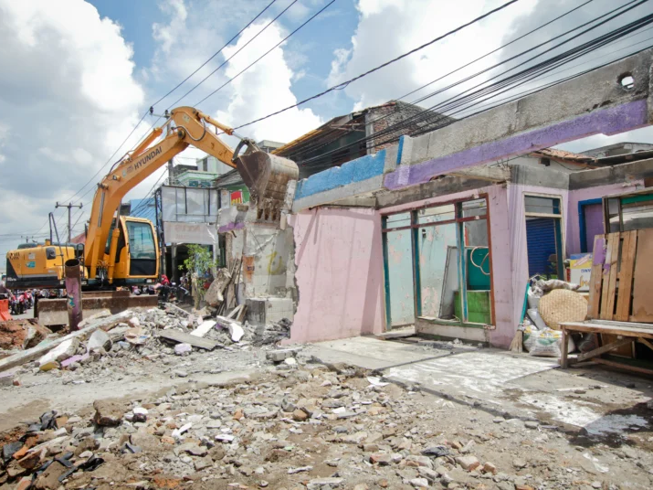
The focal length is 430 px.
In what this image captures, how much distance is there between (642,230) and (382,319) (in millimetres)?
5299

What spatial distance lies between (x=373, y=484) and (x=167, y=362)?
16.8ft

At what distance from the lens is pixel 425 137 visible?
19.8ft

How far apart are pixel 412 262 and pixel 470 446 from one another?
6268 millimetres

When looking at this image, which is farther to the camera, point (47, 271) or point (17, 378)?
point (47, 271)

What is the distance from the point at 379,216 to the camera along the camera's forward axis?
9.81 metres

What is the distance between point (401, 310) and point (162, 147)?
711 cm

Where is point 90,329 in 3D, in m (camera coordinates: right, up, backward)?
(-4.62, -1.66, -8.51)

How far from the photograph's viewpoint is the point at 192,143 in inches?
413

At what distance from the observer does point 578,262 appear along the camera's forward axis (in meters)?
7.66

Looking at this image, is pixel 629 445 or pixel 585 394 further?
pixel 585 394

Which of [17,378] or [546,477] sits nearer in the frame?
[546,477]

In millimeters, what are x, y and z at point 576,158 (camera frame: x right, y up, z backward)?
(8322, 2870, -14255)

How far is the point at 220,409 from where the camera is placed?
4766mm

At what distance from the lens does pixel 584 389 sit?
197 inches

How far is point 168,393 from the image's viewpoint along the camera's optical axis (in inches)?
211

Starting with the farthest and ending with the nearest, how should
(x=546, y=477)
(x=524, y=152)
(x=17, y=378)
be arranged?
(x=17, y=378) → (x=524, y=152) → (x=546, y=477)

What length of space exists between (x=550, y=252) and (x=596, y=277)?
2579mm

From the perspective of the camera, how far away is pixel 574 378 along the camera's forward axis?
18.0ft

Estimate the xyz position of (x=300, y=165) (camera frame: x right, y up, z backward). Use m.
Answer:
(-1.11, 3.46, -18.89)

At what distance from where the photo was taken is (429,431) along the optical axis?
12.8 ft

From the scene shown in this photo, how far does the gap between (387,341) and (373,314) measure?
3.29 feet

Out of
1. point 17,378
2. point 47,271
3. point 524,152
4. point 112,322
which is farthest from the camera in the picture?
point 47,271
